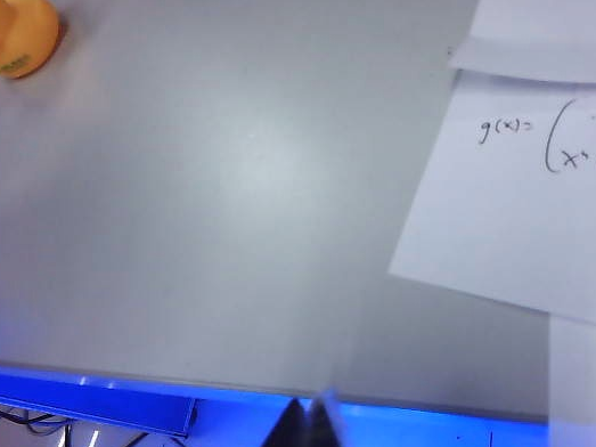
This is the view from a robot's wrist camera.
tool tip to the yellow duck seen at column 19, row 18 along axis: 19.7 cm
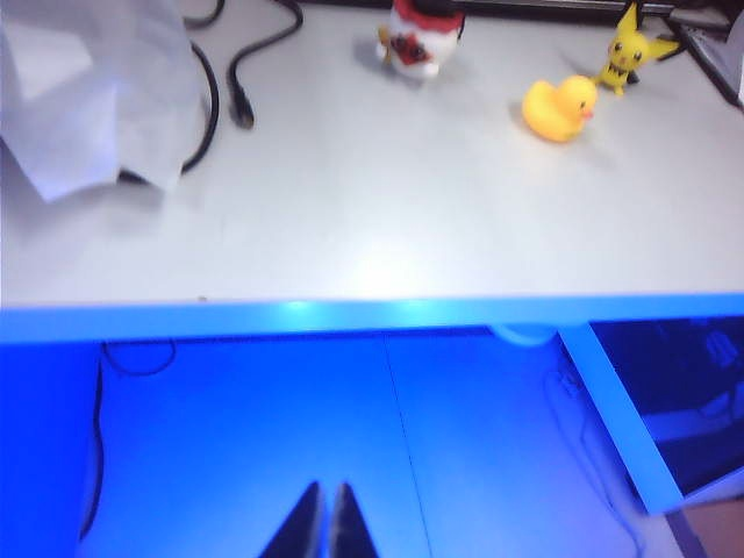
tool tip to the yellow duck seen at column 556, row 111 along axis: 32.5 cm
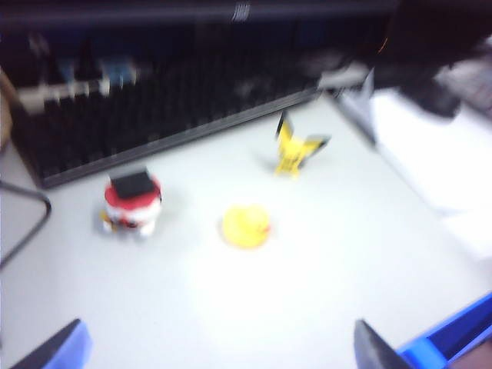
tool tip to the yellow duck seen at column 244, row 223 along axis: 21.4 cm
